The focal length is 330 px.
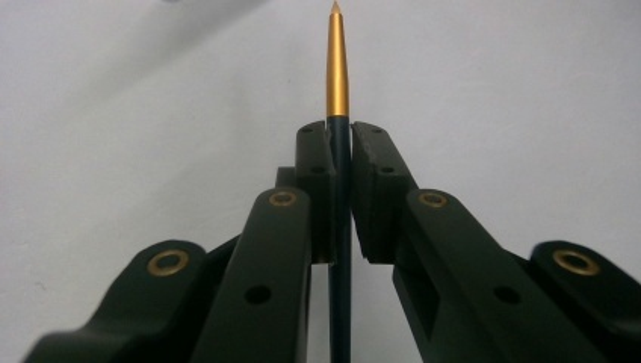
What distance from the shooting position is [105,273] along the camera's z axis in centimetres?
12.6

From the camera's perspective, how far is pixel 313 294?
127 mm

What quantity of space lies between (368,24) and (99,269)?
0.545ft

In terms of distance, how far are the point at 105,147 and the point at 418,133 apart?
0.14 m

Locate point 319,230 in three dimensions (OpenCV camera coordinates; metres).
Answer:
(0.000, 0.013, 0.085)

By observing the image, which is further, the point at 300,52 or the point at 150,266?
the point at 300,52

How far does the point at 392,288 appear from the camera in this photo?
13.7 cm

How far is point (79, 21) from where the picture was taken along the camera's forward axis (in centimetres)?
15.2

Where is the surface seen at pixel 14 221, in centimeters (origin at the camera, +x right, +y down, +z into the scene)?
(-12.0, 1.6, 12.7)

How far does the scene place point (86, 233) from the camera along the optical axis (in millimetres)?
129

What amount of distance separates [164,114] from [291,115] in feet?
0.18

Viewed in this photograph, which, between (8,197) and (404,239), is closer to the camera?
(404,239)

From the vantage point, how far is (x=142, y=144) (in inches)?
5.54

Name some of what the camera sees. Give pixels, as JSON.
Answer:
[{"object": "pen", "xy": [337, 68]}]

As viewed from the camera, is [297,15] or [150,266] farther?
[297,15]

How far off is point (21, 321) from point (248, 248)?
4.60 inches

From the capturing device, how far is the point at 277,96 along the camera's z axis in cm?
15.4

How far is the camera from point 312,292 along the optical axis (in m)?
0.13
